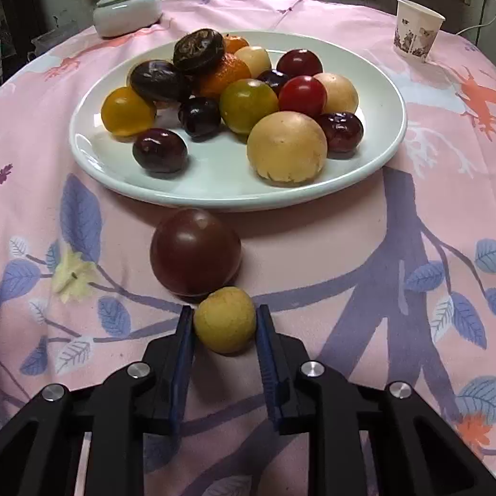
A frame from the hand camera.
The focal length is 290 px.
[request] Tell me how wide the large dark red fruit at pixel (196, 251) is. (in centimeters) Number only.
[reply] 4.1
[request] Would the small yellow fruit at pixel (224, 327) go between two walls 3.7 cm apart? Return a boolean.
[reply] True
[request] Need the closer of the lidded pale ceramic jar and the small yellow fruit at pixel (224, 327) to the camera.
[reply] small yellow fruit
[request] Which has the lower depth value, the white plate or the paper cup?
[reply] white plate
